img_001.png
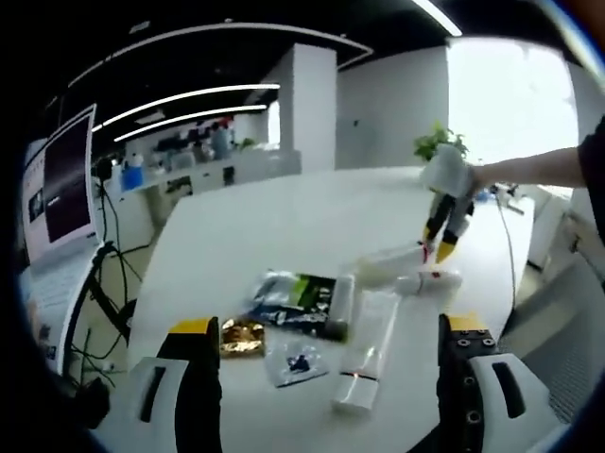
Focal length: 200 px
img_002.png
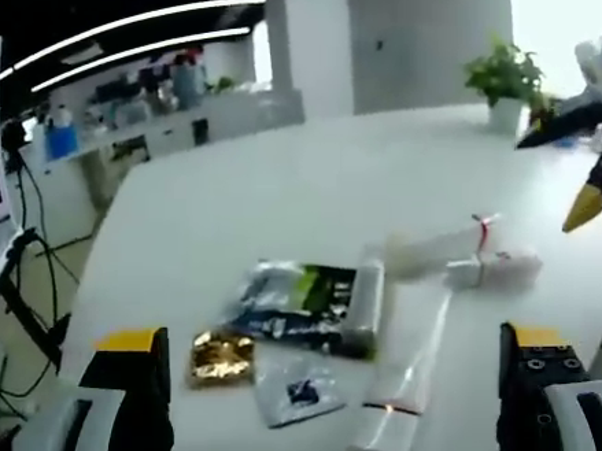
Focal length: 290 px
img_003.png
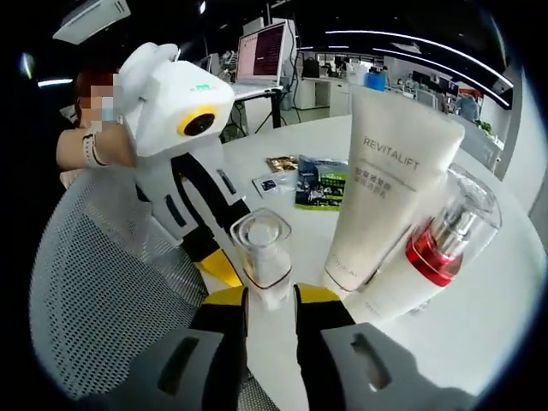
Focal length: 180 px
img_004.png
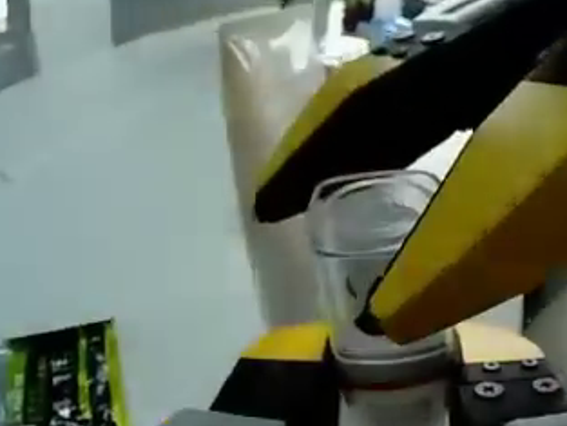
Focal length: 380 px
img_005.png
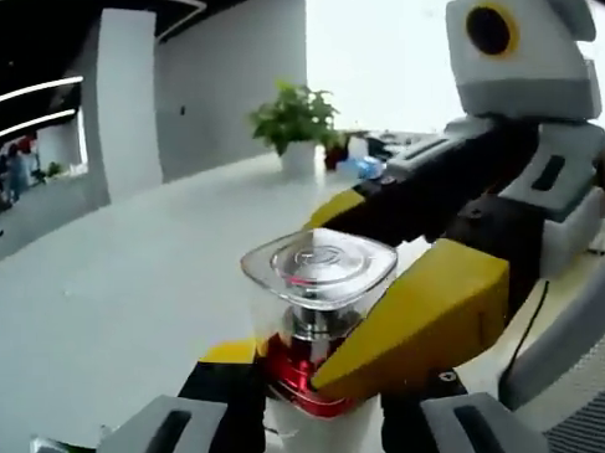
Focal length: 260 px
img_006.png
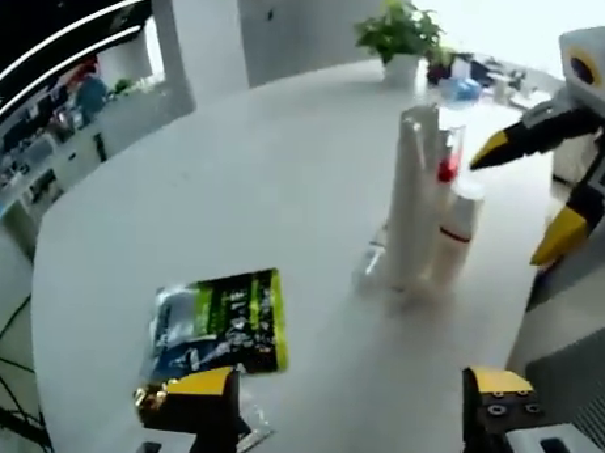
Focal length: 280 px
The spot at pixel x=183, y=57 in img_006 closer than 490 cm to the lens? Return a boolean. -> true
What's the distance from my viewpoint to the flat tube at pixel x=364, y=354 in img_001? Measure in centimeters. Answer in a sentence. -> The estimated depth of the flat tube at pixel x=364, y=354 in img_001 from the camera is 17.6 cm.
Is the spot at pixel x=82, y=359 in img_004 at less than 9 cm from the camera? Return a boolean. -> false
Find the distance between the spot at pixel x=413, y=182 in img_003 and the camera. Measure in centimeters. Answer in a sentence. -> The distance from the camera to the spot at pixel x=413, y=182 in img_003 is 6.6 cm.
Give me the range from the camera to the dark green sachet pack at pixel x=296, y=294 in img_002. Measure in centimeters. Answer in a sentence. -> The distance from the camera to the dark green sachet pack at pixel x=296, y=294 in img_002 comes out to 30.5 cm.
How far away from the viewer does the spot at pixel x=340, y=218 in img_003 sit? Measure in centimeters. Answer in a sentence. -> The distance between the lens and the spot at pixel x=340, y=218 in img_003 is 12.0 cm.
